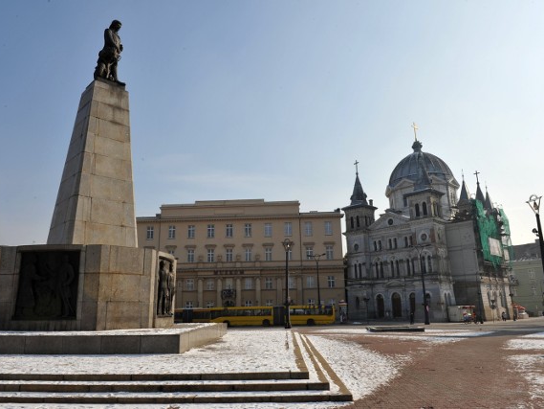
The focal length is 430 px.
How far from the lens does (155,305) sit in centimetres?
1376

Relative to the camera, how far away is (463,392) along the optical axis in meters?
8.07

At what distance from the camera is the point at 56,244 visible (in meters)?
12.9

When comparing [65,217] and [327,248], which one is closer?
[65,217]

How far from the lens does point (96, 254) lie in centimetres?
1275

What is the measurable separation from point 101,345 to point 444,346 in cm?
1324

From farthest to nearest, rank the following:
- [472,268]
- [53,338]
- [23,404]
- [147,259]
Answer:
[472,268]
[147,259]
[53,338]
[23,404]

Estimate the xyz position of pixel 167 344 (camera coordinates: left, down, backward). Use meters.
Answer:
(2.65, 3.55, -11.08)

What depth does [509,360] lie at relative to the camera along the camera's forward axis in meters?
12.4

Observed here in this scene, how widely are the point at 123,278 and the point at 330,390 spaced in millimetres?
7613

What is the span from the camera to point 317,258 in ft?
201

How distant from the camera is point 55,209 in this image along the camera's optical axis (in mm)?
15335

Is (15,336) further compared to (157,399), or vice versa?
(15,336)

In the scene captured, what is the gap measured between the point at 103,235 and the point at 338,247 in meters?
50.7

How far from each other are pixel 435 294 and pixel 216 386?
59.1 meters

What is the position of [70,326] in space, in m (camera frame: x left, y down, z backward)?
(5.69, 3.43, -12.33)

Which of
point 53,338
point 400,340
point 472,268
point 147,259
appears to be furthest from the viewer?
point 472,268

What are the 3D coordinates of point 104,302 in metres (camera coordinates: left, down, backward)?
(4.82, 2.81, -12.59)

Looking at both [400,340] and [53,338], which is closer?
[53,338]

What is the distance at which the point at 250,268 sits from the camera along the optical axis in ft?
202

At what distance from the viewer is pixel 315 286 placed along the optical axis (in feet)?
200

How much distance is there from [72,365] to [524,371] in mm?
10289

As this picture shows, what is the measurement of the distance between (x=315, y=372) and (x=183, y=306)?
2177 inches
